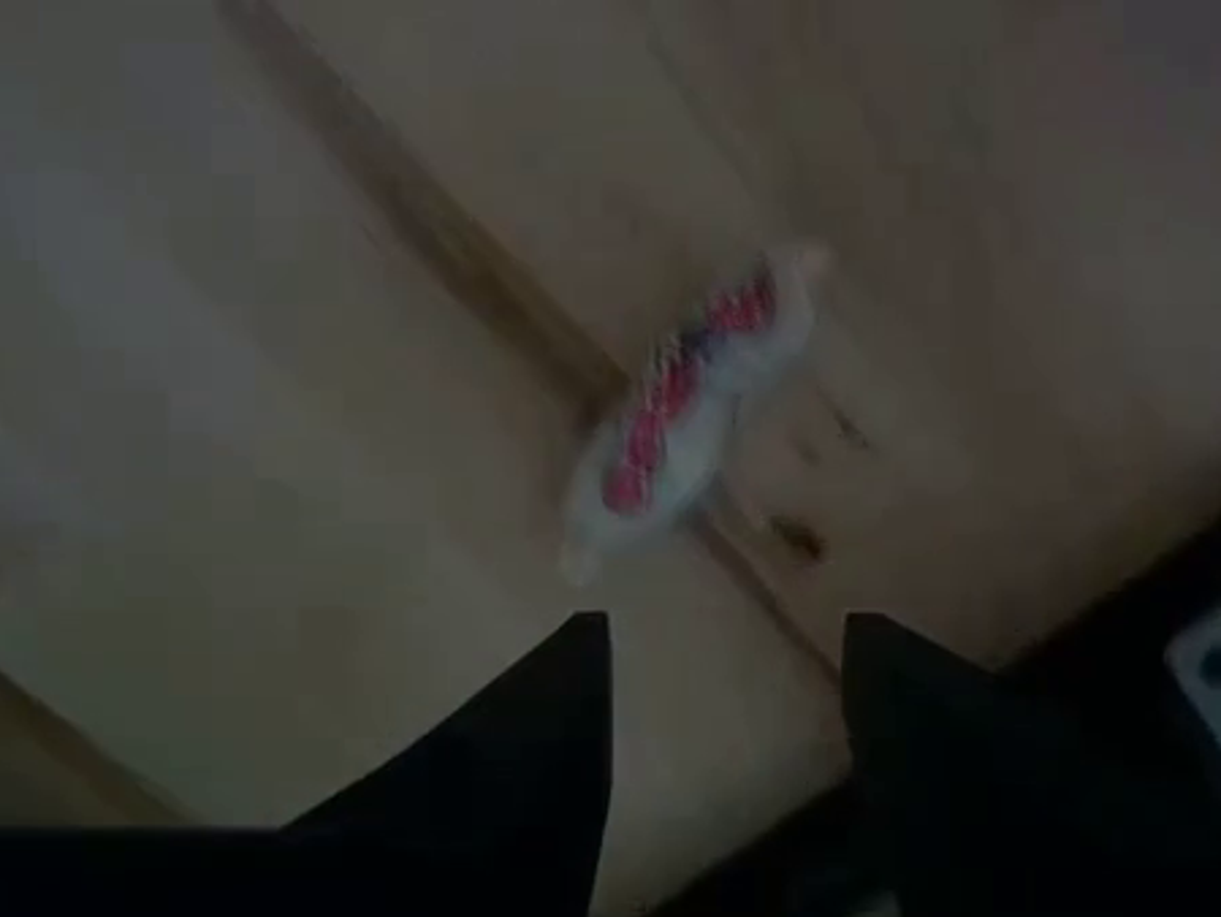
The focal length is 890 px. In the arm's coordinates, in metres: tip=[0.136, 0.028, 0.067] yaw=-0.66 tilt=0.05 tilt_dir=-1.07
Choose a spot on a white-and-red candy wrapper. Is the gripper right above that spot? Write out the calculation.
White-and-red candy wrapper: at (655, 451)
Where the gripper would land: (693, 473)
Gap right in the picture ≈ -0.007 m
Gap up in the picture ≈ 0.004 m
Picture right, in the arm's axes = (cos(yaw), sin(yaw)) = (cos(-0.66), sin(-0.66)) = (0.790, -0.613)
Picture up, in the arm's axes = (-sin(yaw), cos(yaw)) = (0.613, 0.790)
Move = gap right × picture right + gap up × picture up = -0.007 × (0.790, -0.613) + 0.004 × (0.613, 0.790) = (-0.003, 0.007) m
Goal = tip + move = (0.136, 0.028) + (-0.003, 0.007) = (0.133, 0.035) m
Length of the move = √((-0.003)² + 0.007²) = 0.008 m
Lined up (within 0.02 m)? 0.008 < 0.02, so yes
